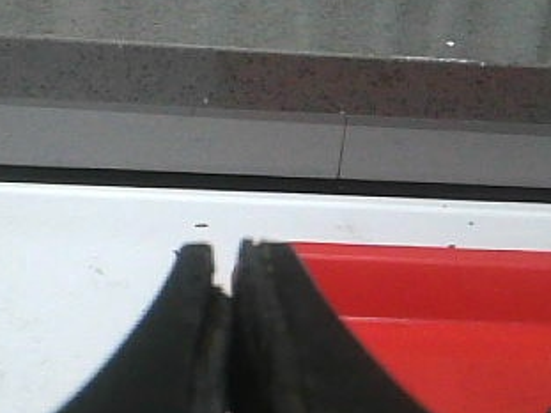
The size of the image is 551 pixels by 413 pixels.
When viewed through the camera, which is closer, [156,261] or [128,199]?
[156,261]

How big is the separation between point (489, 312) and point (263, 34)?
0.697ft

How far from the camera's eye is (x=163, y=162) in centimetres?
54.8

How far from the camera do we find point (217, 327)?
0.10 metres

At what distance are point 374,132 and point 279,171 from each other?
0.07 meters

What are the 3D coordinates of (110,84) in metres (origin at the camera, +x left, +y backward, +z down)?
(0.098, -0.510, -0.072)

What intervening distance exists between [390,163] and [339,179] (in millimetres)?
35

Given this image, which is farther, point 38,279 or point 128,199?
point 128,199

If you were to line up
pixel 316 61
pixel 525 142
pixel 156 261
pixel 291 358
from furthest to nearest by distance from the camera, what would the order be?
1. pixel 525 142
2. pixel 316 61
3. pixel 156 261
4. pixel 291 358

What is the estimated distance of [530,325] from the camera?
449mm

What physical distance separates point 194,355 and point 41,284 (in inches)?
14.70

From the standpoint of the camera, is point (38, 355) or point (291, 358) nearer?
point (291, 358)

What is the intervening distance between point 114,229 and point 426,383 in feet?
0.65

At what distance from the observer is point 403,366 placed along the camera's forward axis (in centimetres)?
41.2

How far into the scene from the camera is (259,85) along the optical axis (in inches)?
20.36

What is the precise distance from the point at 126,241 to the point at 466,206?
21.9cm

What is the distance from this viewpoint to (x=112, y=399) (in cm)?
8.1

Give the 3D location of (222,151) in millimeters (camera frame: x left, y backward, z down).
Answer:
(34, -546, -34)

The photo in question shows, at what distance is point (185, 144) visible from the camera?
0.54 m

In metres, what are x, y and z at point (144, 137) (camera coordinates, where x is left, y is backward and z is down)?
(0.081, -0.535, -0.043)

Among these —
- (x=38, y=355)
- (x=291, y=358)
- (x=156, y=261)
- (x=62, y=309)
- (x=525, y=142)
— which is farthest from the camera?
(x=525, y=142)

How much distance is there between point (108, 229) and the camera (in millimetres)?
498

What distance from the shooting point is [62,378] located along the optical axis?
1.269ft
